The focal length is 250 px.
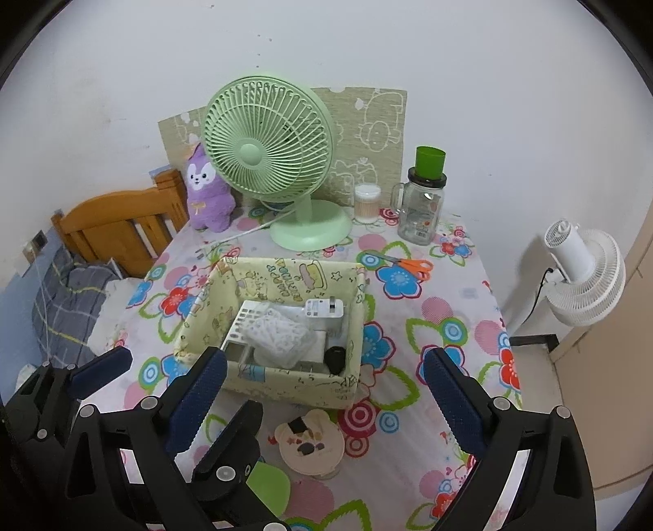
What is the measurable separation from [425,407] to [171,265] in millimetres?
558

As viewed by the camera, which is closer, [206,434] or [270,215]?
[206,434]

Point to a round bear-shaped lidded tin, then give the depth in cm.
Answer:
(309, 443), 24.5 cm

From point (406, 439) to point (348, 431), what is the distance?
72mm

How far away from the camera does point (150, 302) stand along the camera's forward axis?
16.51 inches

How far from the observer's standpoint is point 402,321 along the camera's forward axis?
364 mm

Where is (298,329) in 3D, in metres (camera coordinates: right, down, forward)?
(-0.033, 0.062, 0.305)

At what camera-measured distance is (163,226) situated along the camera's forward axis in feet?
2.276

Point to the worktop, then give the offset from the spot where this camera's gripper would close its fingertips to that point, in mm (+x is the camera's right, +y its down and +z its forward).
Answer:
(461, 294), offset (235, -11, 260)

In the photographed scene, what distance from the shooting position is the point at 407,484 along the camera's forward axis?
20.5 centimetres

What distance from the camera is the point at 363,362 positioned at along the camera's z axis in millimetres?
324

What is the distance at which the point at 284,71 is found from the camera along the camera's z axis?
381 mm

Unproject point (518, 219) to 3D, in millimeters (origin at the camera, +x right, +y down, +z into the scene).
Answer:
(550, -171, 543)

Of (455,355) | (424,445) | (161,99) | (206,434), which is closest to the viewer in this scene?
(424,445)

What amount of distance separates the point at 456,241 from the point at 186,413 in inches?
21.63

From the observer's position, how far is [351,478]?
21.9 cm

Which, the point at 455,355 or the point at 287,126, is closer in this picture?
the point at 287,126

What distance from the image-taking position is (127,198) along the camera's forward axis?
59.5cm

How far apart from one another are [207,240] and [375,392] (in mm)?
489

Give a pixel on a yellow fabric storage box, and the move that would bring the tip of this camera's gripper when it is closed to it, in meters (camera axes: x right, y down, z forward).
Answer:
[228,294], offset (-0.142, -0.015, 0.219)
